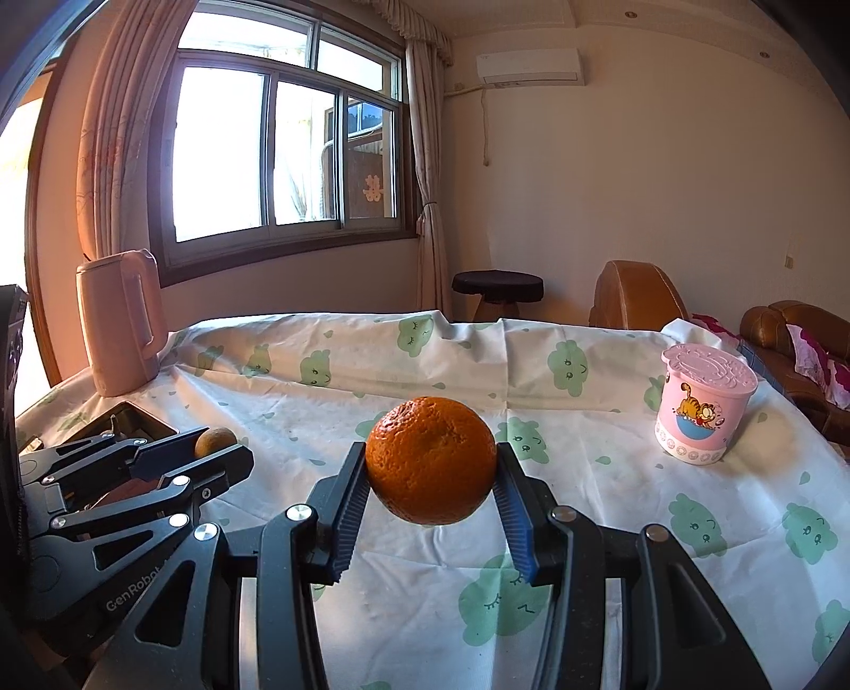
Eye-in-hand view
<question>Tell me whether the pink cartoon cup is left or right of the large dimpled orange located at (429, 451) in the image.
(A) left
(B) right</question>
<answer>(B)</answer>
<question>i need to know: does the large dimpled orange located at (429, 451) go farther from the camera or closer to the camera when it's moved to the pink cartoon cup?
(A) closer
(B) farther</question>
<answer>(B)</answer>
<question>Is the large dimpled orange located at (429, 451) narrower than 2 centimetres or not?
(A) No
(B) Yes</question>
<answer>(A)</answer>
